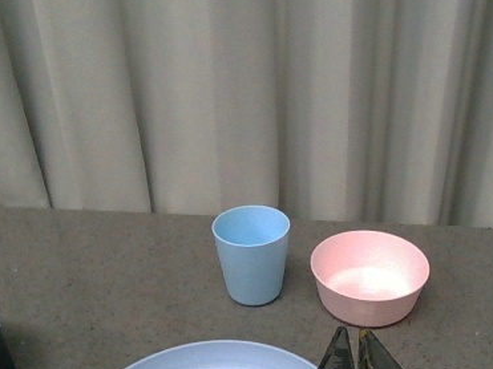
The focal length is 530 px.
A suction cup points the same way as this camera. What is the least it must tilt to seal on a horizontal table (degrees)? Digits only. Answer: 64
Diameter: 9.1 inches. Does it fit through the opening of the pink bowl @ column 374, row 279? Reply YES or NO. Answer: NO.
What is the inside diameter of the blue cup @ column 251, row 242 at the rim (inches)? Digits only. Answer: 2.9
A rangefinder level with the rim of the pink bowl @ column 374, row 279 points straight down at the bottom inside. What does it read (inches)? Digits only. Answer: 1.7
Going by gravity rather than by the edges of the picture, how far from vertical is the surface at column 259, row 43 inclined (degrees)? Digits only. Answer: 0
